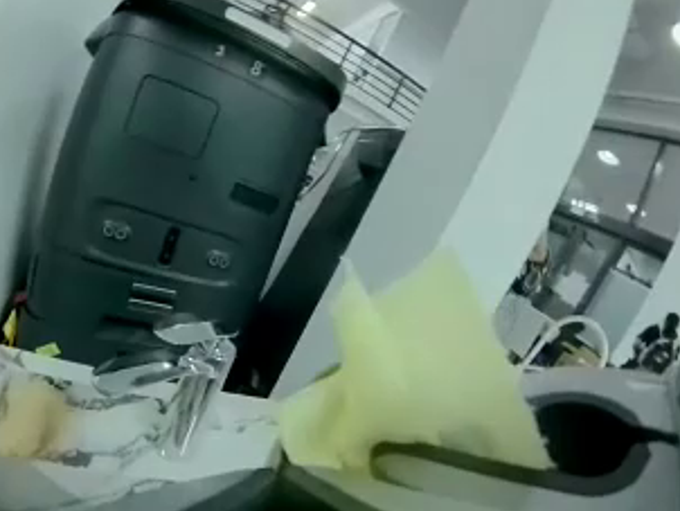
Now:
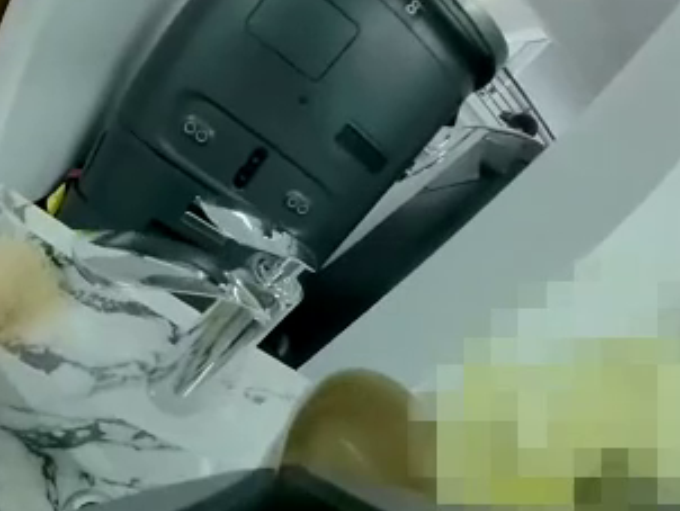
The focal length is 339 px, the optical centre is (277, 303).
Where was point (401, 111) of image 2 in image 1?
[276, 155]
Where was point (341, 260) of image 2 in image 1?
[275, 284]
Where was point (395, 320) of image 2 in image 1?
[330, 326]
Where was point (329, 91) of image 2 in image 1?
[211, 162]
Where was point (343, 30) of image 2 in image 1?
[206, 109]
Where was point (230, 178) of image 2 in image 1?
[156, 259]
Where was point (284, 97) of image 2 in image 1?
[177, 180]
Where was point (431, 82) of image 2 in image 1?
[291, 123]
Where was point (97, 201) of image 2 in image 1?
[49, 316]
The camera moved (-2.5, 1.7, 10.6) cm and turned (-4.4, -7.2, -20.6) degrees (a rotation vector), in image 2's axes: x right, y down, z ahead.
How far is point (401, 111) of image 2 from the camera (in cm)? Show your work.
Match in image 1: (276, 155)
Lens distortion: too large to triangulate
Depth ≈ 55.2 cm
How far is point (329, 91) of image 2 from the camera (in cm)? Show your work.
Match in image 1: (211, 162)
Lens distortion: too large to triangulate
Depth ≈ 52.5 cm
